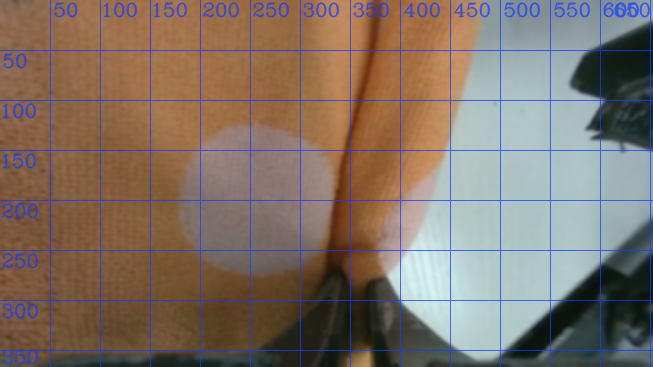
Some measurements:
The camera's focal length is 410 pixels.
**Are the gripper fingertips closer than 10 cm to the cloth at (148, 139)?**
Yes.

